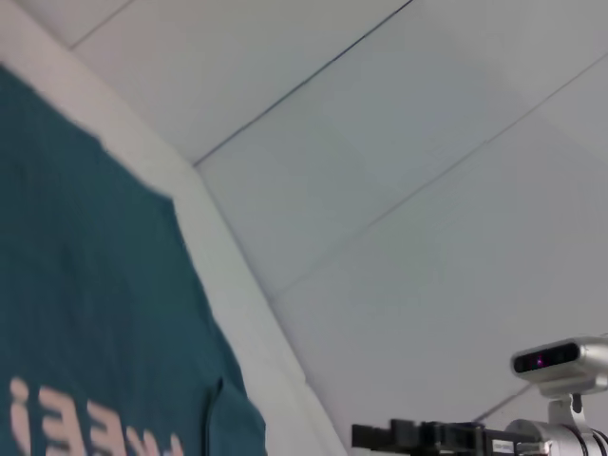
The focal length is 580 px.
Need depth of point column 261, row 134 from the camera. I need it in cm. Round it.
123 cm
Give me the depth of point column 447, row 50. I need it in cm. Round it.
113 cm
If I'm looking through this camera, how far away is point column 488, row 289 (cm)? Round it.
93 cm
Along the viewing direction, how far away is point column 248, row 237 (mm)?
1145 mm
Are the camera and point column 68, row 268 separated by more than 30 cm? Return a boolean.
True
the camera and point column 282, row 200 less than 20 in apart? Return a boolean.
False
